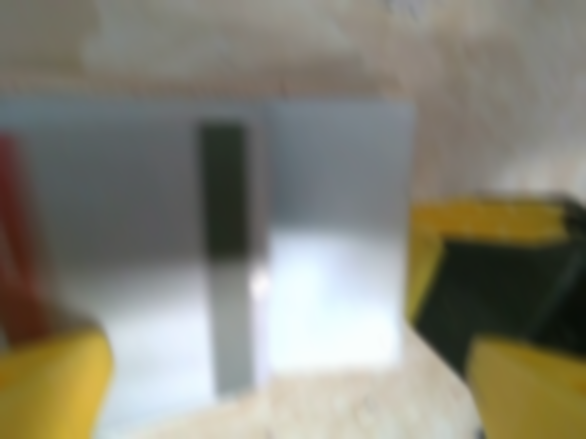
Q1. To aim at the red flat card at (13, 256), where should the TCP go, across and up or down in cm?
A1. 6 left, 3 up

